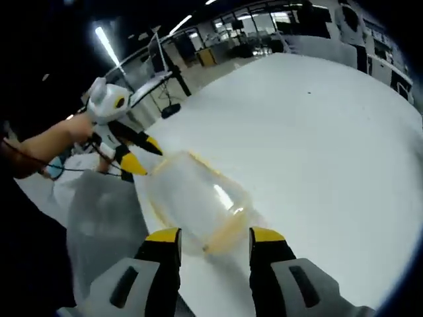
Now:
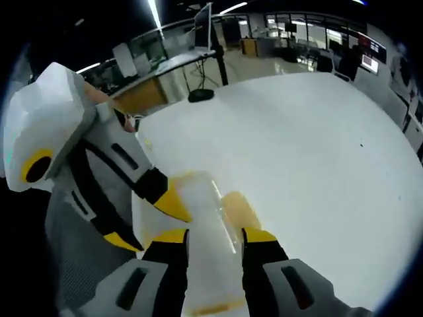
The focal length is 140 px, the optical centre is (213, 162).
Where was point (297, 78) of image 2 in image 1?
[246, 69]
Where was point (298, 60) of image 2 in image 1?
[254, 53]
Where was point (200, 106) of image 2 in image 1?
[172, 119]
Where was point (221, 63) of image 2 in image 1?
[181, 79]
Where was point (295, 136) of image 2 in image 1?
[247, 110]
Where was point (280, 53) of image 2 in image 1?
[236, 52]
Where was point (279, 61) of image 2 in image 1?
[236, 61]
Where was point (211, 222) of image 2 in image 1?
[199, 186]
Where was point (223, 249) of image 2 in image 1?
[213, 201]
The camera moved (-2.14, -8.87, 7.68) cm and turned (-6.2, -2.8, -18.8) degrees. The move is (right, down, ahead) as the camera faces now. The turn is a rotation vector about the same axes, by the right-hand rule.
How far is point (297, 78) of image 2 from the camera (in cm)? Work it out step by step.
In image 1: (246, 69)
Lens distortion: too large to triangulate
Estimated depth: about 50.4 cm
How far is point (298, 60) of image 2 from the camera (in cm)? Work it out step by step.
In image 1: (254, 53)
Lens distortion: too large to triangulate
Estimated depth: about 281.3 cm
